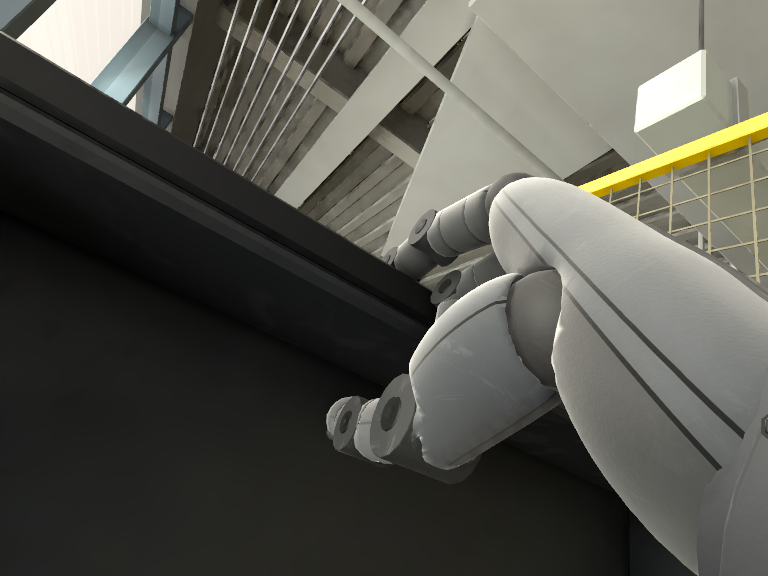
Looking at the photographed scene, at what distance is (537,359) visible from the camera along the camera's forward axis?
0.270 ft

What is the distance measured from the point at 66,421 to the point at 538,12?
188.7cm

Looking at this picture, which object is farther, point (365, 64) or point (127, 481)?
point (365, 64)

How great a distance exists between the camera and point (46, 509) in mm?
159

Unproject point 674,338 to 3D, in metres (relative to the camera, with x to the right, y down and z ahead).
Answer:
(0.040, 0.007, 0.059)

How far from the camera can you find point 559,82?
178.0 centimetres

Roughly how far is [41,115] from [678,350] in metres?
0.161

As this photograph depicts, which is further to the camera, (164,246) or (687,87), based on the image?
(687,87)

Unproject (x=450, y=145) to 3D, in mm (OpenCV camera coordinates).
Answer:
(402, -862, 2595)

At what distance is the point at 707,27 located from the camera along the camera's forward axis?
145.0cm

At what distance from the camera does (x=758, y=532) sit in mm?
44

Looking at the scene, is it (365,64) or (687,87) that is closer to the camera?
(687,87)

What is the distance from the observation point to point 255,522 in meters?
0.196

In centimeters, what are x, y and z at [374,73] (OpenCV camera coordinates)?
(-6.0, -136.4, 272.8)

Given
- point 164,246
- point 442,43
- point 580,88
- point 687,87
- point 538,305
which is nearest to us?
point 538,305

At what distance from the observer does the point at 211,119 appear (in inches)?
186.11

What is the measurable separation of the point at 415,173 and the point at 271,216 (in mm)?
2842

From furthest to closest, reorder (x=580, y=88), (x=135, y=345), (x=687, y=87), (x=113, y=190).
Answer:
(x=580, y=88) > (x=687, y=87) > (x=135, y=345) > (x=113, y=190)

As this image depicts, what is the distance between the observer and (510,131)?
2.382 metres

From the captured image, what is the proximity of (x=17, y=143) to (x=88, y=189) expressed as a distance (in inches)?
0.82

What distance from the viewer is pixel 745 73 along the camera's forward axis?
1.538 metres

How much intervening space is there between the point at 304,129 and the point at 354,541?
4.501 metres

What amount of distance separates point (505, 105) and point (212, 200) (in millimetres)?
2417
